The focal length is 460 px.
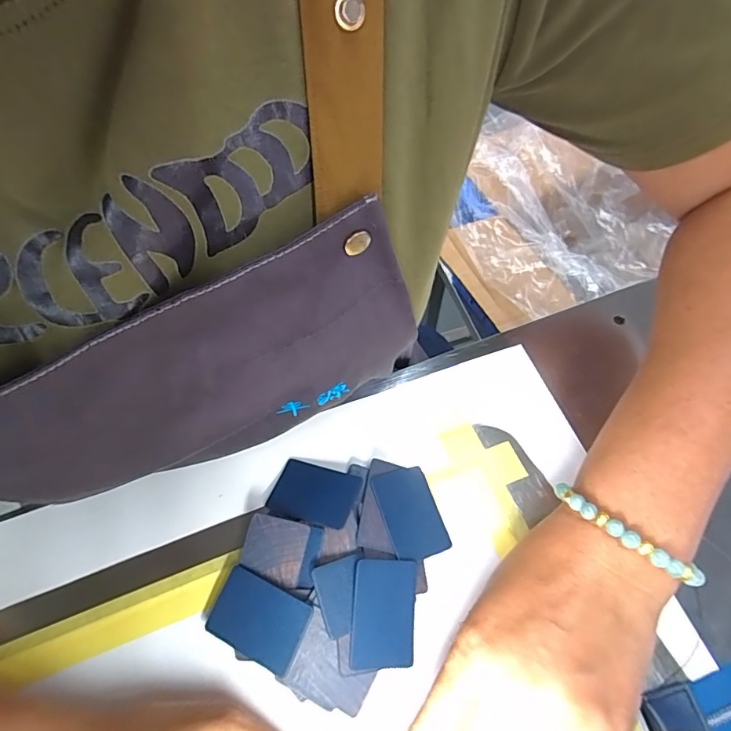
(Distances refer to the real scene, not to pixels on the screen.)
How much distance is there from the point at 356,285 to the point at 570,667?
0.575 ft

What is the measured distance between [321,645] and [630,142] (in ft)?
0.965

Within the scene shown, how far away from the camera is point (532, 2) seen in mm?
179

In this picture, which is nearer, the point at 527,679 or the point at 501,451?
the point at 527,679

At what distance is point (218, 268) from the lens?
18.5 cm

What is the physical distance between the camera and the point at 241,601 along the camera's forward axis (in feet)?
0.813

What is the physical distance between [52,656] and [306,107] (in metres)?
0.307

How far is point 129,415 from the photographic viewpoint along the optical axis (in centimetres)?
19.2

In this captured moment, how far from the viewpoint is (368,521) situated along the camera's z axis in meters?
0.265

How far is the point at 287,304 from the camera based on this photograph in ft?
0.621

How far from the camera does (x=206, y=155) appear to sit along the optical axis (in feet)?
0.521

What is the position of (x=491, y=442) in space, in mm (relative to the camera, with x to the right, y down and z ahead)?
(81, 50, 298)

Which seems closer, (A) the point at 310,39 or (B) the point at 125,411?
(A) the point at 310,39

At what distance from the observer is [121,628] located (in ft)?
0.854

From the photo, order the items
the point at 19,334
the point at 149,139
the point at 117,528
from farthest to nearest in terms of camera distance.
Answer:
the point at 117,528 → the point at 19,334 → the point at 149,139

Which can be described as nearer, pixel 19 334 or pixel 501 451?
pixel 19 334

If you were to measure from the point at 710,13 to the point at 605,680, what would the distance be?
261mm

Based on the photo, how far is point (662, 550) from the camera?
0.196 meters

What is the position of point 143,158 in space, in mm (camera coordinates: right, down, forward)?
(-70, -65, 145)

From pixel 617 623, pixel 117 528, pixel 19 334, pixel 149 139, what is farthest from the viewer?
pixel 117 528

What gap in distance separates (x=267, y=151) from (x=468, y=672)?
220 millimetres

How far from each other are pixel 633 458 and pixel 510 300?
335 millimetres

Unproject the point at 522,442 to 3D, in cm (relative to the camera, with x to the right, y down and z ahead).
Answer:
(10.1, 5.0, 29.7)
